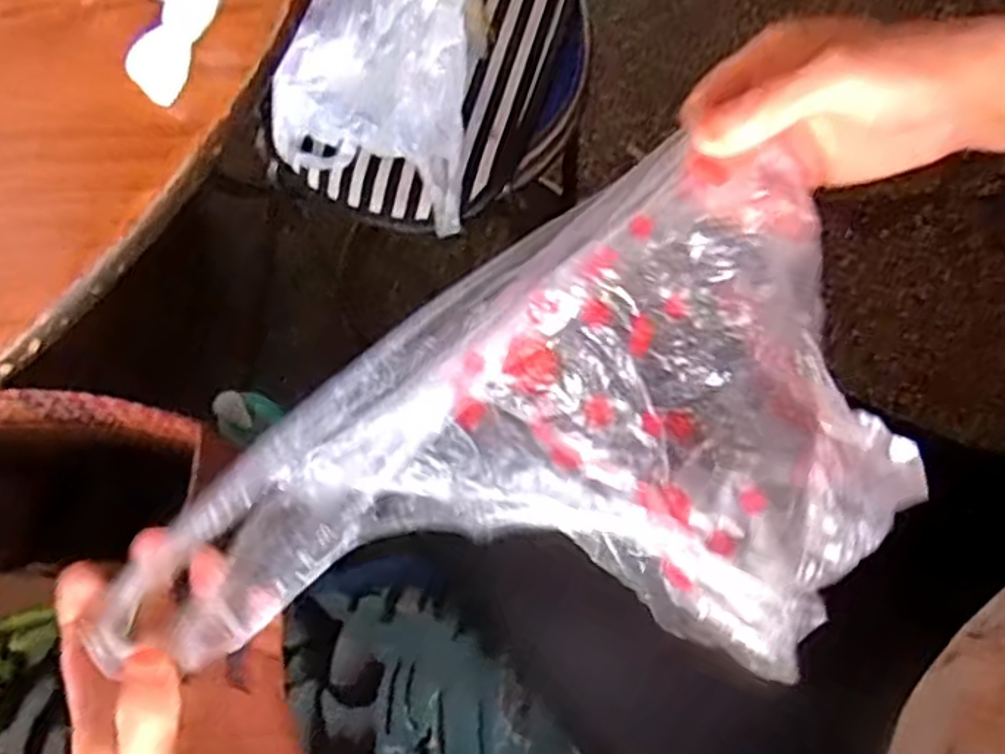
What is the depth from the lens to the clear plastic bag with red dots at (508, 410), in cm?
34.7
